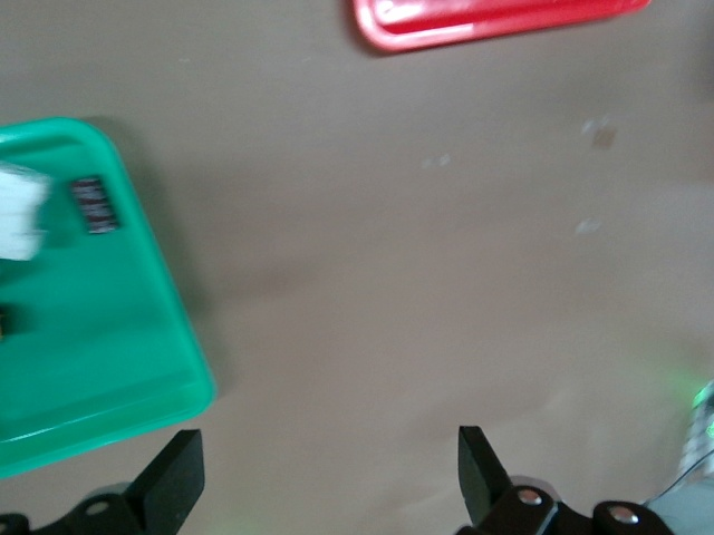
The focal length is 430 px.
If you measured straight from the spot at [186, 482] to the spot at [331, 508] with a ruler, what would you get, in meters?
About 0.589 meters.
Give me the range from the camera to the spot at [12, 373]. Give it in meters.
Depth: 0.452 meters.
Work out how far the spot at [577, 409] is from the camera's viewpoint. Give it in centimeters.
The depth is 71.0 centimeters.
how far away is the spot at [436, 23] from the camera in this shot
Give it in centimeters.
About 42.9 centimeters from the camera.
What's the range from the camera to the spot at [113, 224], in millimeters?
Around 400 millimeters.
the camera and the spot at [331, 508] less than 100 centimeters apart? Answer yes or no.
yes
